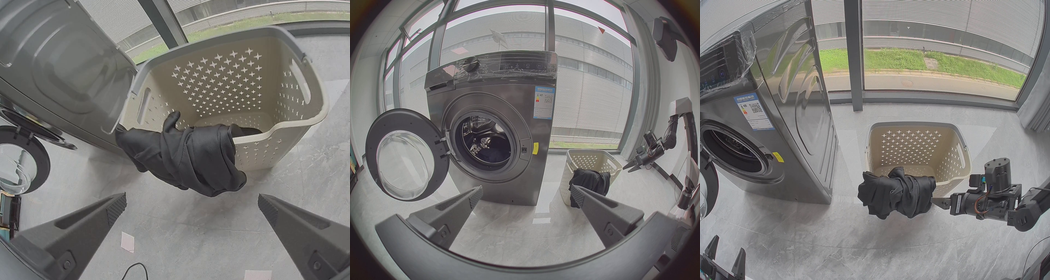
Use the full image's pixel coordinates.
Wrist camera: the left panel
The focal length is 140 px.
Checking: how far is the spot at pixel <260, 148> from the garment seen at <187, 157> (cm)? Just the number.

13.3

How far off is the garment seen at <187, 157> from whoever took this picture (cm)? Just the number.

22.5

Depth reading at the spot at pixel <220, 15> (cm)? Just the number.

61.7

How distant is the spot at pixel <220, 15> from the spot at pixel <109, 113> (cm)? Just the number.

81.2

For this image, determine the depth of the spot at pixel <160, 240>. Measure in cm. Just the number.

51.6

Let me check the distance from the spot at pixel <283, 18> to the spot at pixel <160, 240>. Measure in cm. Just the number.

132.9

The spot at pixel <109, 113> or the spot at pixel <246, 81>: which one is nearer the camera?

spot at pixel <246, 81>

